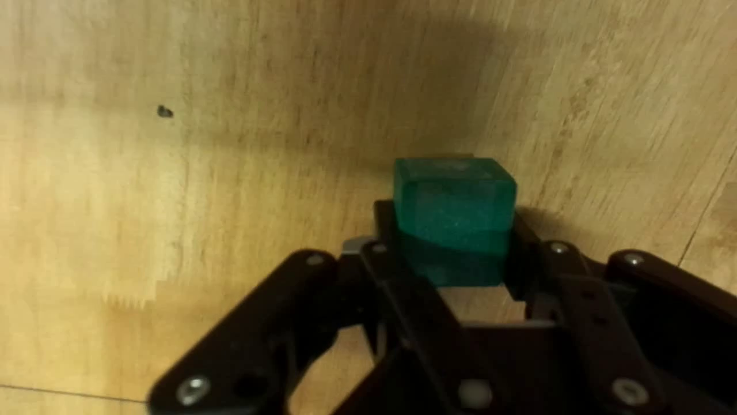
Could you tell me the width of the green block in cm?
3.9
What's the depth to the green block in cm?
14.0
